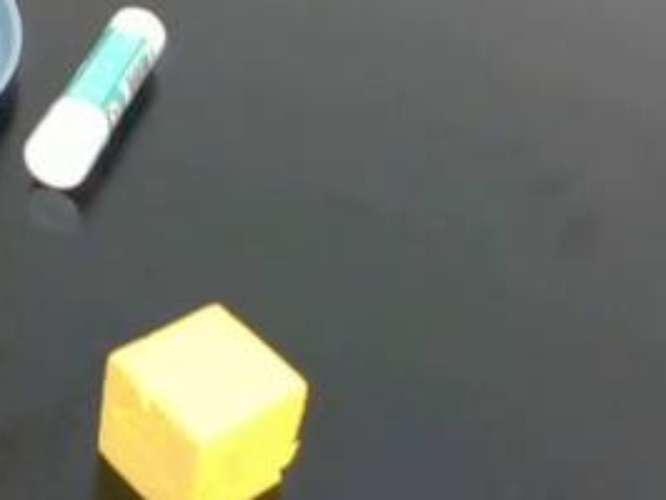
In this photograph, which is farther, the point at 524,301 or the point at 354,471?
the point at 524,301

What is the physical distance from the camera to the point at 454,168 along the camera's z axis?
0.542m

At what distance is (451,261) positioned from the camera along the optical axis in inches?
19.68

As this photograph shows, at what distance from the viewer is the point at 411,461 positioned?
0.426 m

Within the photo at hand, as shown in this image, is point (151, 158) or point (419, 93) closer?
point (151, 158)

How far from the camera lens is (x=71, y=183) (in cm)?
48.5

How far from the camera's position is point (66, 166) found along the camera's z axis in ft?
1.588

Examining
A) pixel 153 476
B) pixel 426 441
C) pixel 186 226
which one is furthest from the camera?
pixel 186 226

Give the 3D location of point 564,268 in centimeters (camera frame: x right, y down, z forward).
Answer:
(7.7, 0.6, 50.9)

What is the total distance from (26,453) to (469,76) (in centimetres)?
26.8

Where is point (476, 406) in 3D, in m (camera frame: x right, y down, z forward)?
(0.042, 0.046, 0.449)

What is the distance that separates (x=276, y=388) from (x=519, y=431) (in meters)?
0.094

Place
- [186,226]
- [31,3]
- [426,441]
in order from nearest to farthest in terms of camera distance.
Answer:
[426,441] → [186,226] → [31,3]

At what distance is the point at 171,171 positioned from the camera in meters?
0.506

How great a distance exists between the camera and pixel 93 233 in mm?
471

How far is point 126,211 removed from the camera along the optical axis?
48.4cm

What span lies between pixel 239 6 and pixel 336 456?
24.0cm

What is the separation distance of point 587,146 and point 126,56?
0.175 meters

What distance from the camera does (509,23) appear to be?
2.068 ft

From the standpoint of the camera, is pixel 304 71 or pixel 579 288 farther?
pixel 304 71

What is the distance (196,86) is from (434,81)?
96mm

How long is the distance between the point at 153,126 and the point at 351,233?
8.2cm

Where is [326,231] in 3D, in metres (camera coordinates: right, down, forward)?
(-0.002, -0.006, 0.498)
